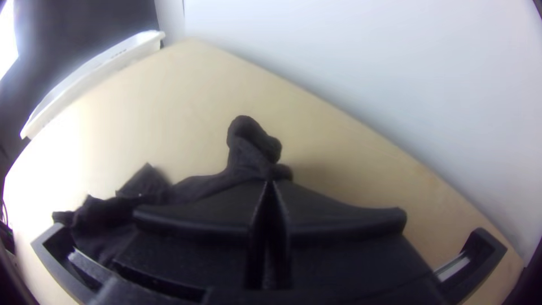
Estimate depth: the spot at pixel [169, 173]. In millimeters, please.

approximately 184 mm

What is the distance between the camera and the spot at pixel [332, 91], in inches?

approximately 15.1 in

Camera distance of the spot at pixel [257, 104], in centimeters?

approximately 26.5 cm

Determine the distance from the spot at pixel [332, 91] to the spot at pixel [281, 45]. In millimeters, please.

approximately 158 mm

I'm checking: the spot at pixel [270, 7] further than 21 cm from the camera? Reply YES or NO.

YES

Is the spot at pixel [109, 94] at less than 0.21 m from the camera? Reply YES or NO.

NO

